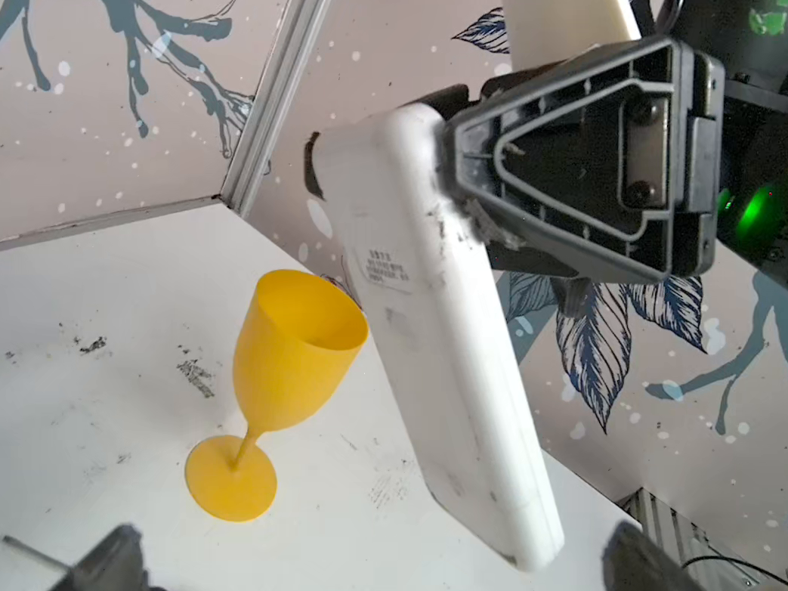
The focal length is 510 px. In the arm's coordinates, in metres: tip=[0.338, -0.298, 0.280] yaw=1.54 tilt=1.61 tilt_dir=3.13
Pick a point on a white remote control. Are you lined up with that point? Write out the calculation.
White remote control: pixel (439, 360)
Spot straight below the gripper: below the image
Gap right in the image ~ 0.017 m
Gap up in the image ~ 0.049 m
Image right, in the arm's axes = (cos(yaw), sin(yaw)) = (cos(1.54), sin(1.54)) = (0.031, 1.000)
Image up, in the arm's axes = (-sin(yaw), cos(yaw)) = (-1.000, 0.031)
Move = gap right * image right + gap up * image up = 0.017 * (0.031, 1.000) + 0.049 * (-1.000, 0.031) = (-0.048, 0.019) m
Goal = tip + move = (0.338, -0.298) + (-0.048, 0.019) = (0.290, -0.279) m
Distance to move = sqrt((-0.048)**2 + 0.019**2) = 0.052 m
Lined up (within 0.02 m)? 0.052 >= 0.02, so no
